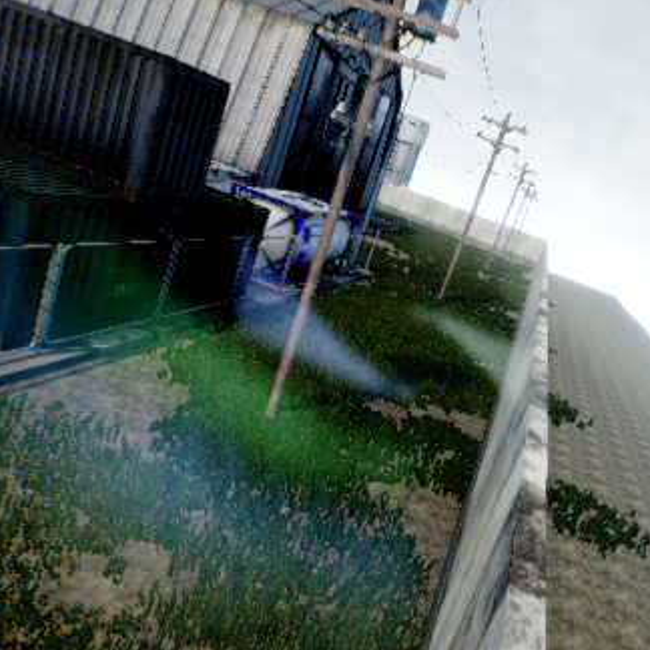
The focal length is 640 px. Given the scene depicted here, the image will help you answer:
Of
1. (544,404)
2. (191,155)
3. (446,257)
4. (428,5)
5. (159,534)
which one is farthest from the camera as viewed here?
(446,257)

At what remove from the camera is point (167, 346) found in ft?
52.2

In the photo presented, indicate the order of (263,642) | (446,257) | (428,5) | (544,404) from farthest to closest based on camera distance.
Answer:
1. (446,257)
2. (428,5)
3. (263,642)
4. (544,404)

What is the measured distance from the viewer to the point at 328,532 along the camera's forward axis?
9853mm

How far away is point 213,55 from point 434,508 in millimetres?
34390

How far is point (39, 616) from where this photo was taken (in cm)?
705

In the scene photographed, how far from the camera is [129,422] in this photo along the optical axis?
39.0 feet

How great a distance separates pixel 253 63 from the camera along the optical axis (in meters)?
38.6

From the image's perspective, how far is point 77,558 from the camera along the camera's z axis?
27.1ft

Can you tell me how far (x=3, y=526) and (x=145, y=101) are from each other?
29.2 feet

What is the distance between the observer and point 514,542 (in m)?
3.79

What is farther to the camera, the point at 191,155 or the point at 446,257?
the point at 446,257

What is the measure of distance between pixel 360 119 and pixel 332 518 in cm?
693

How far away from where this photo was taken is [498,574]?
3876 millimetres

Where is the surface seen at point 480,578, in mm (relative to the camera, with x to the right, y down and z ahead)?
(1205, 1949, 4732)

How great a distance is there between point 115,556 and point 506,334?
24045mm

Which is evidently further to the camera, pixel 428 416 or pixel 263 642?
pixel 428 416

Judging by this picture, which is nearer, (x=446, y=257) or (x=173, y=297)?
(x=173, y=297)

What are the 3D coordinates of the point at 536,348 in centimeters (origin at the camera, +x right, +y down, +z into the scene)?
(342, 38, 990)

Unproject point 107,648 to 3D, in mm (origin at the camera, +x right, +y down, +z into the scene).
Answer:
(-2250, 3447, 7074)

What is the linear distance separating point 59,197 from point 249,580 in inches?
318

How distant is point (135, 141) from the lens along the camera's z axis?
14040mm

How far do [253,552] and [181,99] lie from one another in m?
9.93
